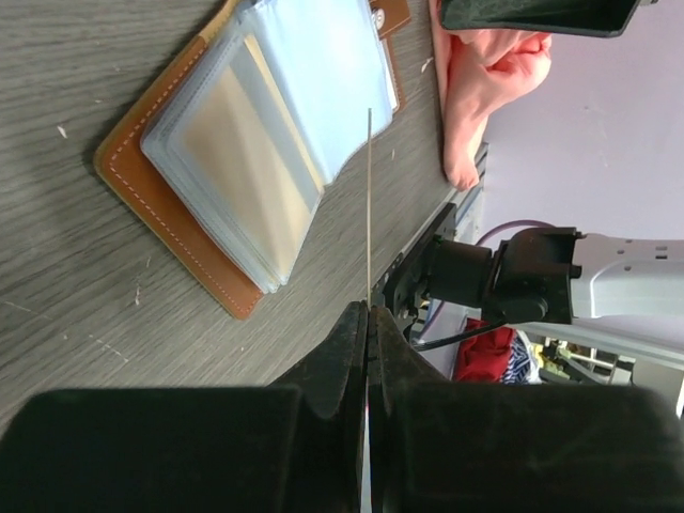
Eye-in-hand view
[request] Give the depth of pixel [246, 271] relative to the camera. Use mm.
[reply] 193 millimeters.
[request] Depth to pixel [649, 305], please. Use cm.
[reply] 35.9 centimeters.
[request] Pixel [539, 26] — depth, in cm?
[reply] 19.5 centimeters.
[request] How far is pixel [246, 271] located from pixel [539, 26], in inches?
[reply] 6.5 inches.
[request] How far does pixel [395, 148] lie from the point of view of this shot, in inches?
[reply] 13.7 inches.
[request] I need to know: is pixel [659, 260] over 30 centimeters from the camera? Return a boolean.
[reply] True
